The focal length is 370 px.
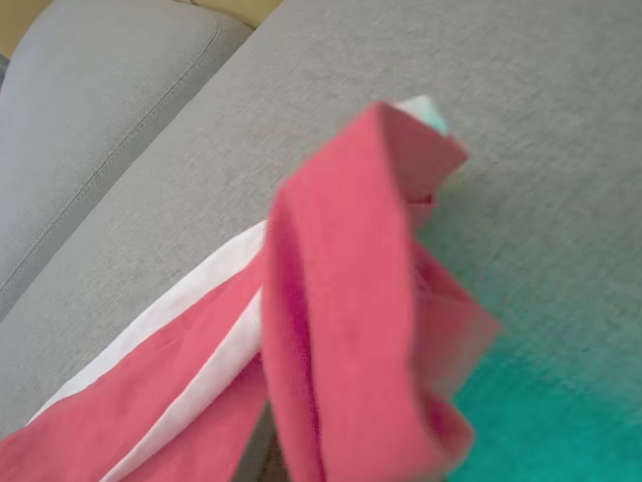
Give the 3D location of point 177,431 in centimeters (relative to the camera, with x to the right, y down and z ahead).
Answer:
(-4.1, 5.4, 10.2)

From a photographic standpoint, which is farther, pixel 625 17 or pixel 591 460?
pixel 625 17

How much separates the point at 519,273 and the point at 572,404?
34 millimetres

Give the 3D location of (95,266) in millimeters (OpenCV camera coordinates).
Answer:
(-133, 15, 222)

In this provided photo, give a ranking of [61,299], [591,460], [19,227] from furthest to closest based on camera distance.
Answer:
[19,227], [61,299], [591,460]

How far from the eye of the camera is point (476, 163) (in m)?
0.12

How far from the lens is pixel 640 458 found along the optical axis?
0.07 m

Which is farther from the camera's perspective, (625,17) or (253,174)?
(253,174)

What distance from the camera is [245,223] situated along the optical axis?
0.16 metres

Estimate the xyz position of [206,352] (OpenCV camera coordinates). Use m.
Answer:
(-0.033, 0.032, 0.107)

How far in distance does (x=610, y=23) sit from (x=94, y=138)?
0.52 metres

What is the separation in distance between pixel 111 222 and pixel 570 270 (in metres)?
0.25

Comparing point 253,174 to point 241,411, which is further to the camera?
point 253,174

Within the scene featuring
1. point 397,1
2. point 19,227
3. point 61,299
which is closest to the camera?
point 397,1

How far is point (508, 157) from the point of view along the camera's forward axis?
11.6 centimetres

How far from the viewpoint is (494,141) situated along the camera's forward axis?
122 mm

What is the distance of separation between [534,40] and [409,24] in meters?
0.07

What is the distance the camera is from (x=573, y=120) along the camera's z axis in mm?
112

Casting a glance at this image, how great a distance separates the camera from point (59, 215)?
0.46m

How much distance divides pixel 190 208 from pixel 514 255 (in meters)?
0.15

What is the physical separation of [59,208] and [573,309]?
0.54m

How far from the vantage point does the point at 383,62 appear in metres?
0.17

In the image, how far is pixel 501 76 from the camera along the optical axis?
135 mm
